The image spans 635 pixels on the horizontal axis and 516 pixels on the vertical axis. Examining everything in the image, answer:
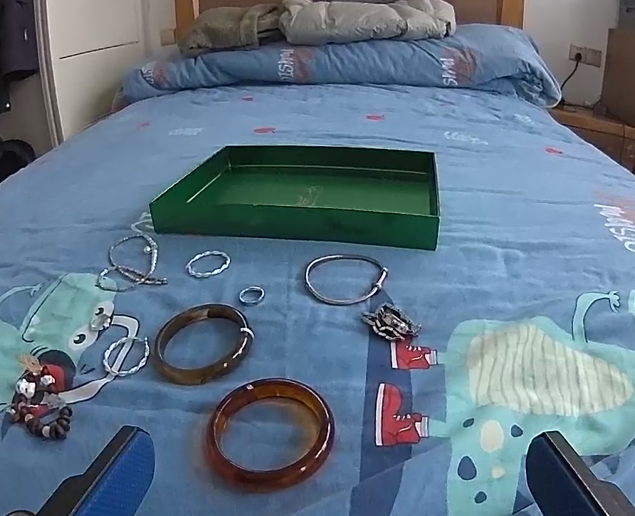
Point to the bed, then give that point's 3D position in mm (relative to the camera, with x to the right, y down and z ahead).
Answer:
(581, 257), at (270, -6, 392)

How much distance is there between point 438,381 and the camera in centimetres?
26.7

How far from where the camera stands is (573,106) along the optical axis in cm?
161.6

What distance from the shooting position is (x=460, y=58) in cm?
132.5

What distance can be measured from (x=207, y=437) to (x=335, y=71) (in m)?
1.36

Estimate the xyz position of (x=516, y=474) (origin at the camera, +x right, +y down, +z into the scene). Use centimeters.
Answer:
(11.2, 12.0, 20.6)

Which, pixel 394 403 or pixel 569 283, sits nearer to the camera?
pixel 394 403

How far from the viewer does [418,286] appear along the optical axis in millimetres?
355

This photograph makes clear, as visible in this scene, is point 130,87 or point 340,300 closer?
point 340,300

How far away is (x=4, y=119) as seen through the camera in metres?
1.41

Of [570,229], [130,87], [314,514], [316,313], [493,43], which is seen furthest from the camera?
[130,87]

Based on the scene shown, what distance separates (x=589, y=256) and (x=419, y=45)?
1202 millimetres

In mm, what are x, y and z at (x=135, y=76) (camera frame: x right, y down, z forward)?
(-678, -686, 1442)

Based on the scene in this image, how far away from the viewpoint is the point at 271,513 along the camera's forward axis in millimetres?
199

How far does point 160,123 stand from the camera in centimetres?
98.7

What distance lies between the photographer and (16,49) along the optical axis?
1156 millimetres

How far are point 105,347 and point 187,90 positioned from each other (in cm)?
138.9

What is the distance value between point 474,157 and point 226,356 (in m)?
0.56
